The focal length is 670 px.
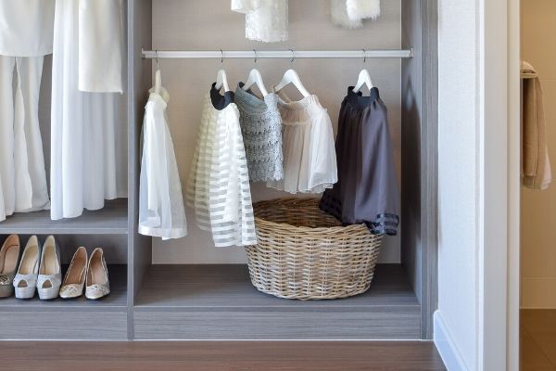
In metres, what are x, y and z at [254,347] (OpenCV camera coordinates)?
(-0.08, 0.55, 2.26)

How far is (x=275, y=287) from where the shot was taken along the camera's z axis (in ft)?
7.84

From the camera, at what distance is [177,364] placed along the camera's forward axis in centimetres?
212

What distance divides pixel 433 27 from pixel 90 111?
1.26m

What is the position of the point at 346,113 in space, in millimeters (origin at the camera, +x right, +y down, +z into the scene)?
(252, -265, 2473)

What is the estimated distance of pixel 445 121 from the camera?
212cm

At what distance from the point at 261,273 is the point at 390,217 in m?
0.52

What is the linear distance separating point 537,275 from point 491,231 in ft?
3.12

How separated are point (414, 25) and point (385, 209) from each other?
702 millimetres

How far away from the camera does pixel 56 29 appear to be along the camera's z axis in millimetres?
2326

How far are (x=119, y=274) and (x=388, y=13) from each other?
152cm

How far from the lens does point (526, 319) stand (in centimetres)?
241

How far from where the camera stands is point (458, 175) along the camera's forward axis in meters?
1.94

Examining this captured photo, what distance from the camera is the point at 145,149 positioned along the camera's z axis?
2271 mm

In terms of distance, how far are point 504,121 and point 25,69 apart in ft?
5.78

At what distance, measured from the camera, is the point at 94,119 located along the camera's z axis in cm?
248

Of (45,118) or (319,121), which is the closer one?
(319,121)

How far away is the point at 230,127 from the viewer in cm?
231

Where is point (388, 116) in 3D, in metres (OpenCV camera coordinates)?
(0.46, -0.28, 2.75)

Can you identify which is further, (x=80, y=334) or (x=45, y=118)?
(x=45, y=118)
